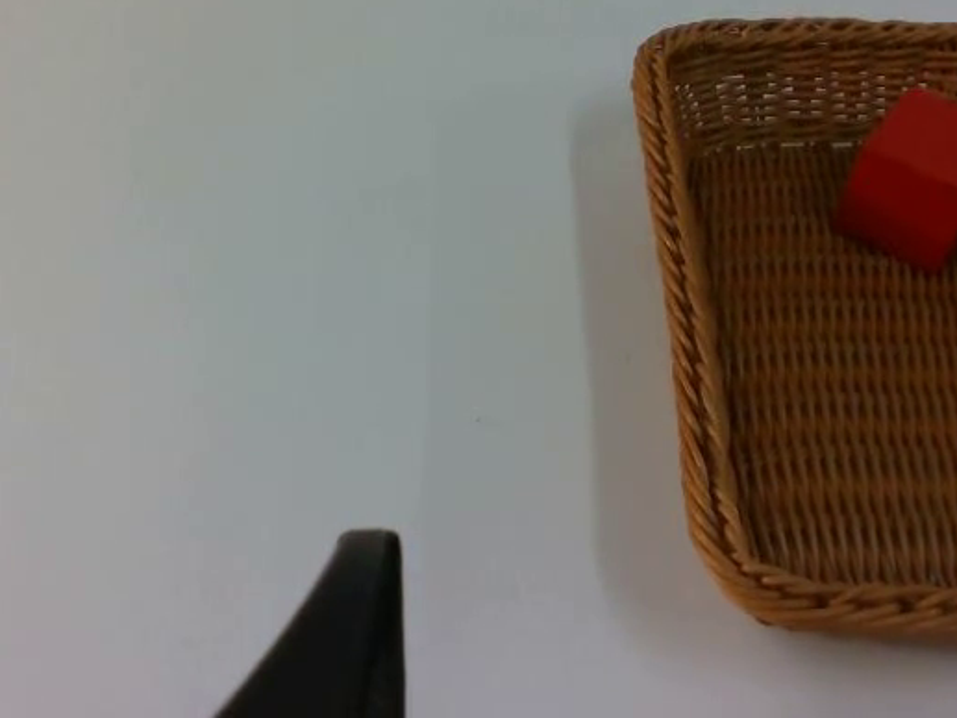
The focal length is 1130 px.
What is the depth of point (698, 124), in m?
0.54
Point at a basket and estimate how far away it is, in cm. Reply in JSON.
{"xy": [846, 380], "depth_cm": 45.7}
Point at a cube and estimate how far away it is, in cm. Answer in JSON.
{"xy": [930, 163], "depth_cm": 46.2}
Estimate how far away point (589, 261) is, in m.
0.52
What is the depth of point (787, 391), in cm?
45.8
